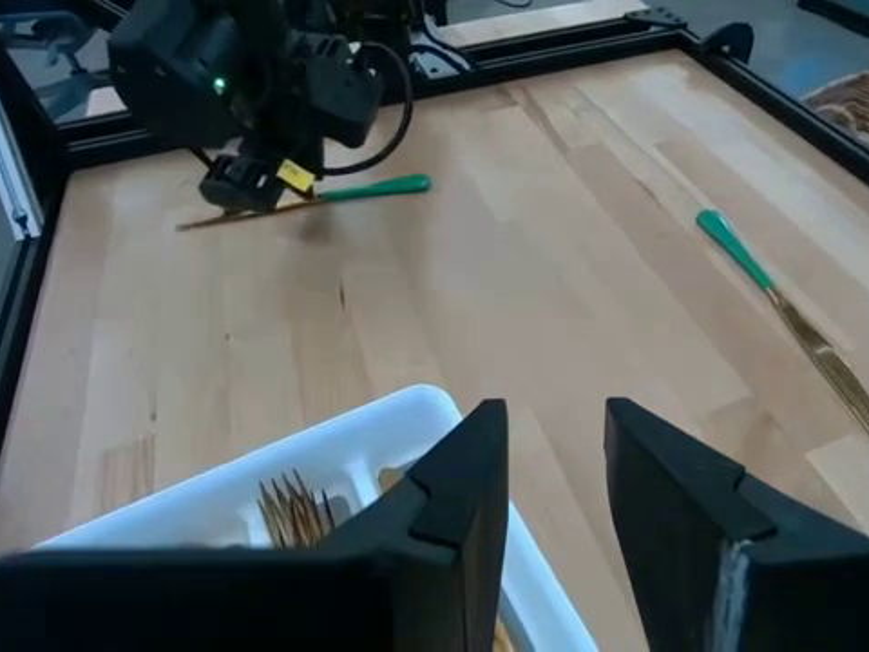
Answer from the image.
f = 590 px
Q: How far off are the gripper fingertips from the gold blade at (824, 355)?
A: approx. 366mm
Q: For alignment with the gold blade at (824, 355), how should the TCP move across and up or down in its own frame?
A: 210mm right and 107mm down
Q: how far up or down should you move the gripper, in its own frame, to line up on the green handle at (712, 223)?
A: 40mm down
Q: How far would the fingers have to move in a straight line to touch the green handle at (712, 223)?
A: approx. 444mm
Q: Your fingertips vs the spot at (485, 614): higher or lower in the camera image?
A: higher
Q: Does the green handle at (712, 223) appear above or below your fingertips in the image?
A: above
